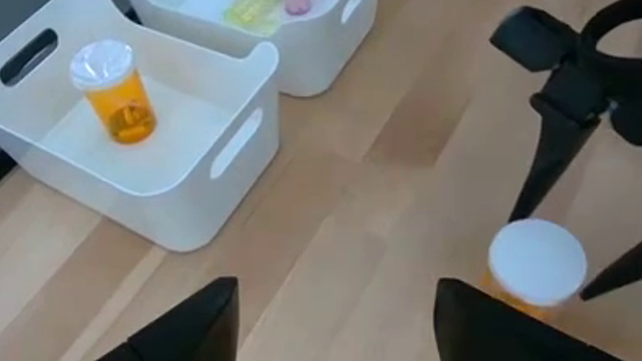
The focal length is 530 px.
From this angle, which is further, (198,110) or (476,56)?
(476,56)

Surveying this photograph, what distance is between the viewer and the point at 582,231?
13.95 inches

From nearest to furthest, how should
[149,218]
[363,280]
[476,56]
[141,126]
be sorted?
[149,218]
[363,280]
[141,126]
[476,56]

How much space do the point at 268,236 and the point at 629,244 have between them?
0.766 feet

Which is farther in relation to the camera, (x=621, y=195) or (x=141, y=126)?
(x=141, y=126)

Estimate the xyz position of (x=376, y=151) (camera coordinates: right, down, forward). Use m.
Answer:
(0.041, -0.021, 0.402)

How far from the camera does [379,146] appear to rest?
0.405m

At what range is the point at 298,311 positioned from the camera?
32.7 centimetres

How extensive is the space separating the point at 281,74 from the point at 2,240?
0.793ft

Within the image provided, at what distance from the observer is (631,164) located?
1.262ft

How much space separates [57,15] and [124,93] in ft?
0.319

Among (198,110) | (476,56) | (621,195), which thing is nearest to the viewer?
(621,195)

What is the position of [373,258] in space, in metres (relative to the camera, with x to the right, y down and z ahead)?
(0.034, 0.052, 0.347)

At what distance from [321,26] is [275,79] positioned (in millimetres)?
62

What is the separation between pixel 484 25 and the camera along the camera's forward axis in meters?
0.482

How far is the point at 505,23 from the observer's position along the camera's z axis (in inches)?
10.37

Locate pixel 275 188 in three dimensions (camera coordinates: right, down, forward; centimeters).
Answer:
(-3.4, 0.6, 38.4)

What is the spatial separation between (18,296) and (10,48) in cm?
18.0

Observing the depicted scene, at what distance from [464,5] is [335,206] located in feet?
0.812

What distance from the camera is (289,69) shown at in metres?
0.409

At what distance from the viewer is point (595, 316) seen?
31.9 centimetres

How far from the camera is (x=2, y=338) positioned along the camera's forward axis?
1.052 feet

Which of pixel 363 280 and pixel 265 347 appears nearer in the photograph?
pixel 265 347
